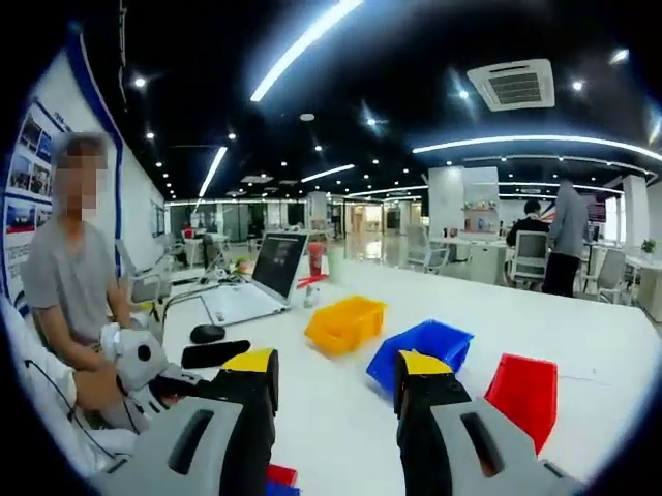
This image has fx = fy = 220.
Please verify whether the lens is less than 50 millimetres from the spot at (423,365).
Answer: nope
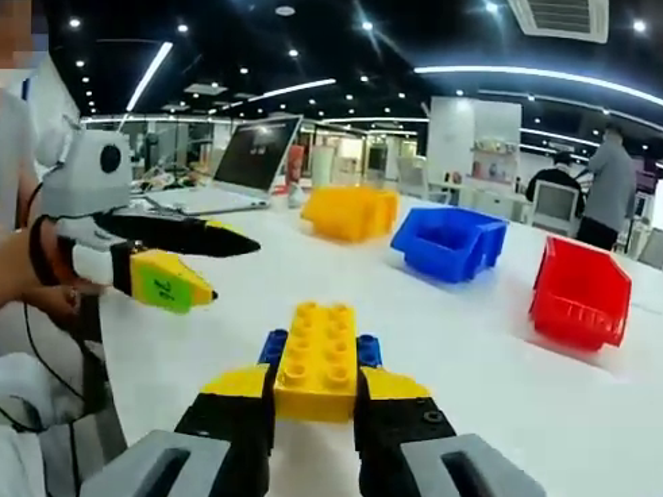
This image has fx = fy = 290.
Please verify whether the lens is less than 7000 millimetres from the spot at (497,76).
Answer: yep
